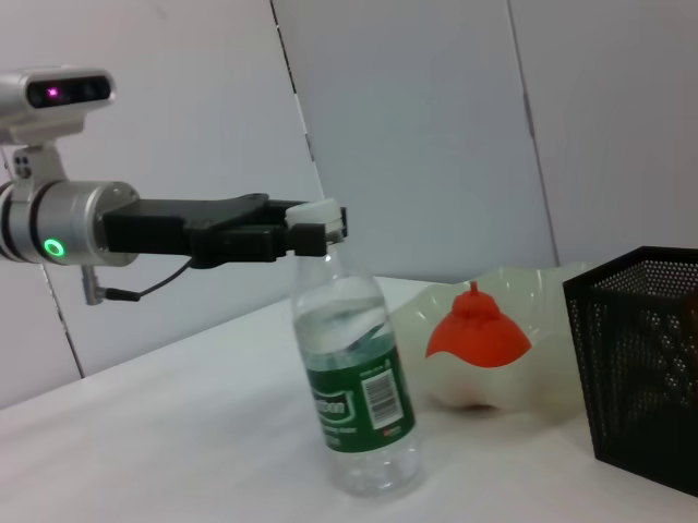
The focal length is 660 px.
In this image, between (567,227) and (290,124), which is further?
(290,124)

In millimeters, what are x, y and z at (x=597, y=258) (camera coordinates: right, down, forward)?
(243, -4, 672)

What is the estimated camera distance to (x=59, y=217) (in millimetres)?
416

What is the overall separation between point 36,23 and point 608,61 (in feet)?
2.142

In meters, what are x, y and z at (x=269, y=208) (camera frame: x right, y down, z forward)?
(-0.055, -0.035, 0.417)

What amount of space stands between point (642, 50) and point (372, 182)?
42.2cm

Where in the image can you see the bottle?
[354, 381]

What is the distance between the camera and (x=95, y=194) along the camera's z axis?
417 millimetres

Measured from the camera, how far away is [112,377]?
0.809 meters

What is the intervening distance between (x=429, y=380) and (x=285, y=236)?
0.164 meters

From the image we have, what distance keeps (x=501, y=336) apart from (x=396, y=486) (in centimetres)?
14.4

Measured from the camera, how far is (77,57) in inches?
32.62

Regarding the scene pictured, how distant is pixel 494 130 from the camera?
72.1cm

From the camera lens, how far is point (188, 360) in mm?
806

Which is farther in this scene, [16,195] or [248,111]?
[248,111]

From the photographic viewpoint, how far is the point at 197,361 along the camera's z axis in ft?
2.594

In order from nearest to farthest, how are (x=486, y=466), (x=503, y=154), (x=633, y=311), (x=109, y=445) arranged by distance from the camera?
(x=633, y=311) < (x=486, y=466) < (x=109, y=445) < (x=503, y=154)

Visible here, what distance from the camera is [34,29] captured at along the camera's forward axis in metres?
0.801
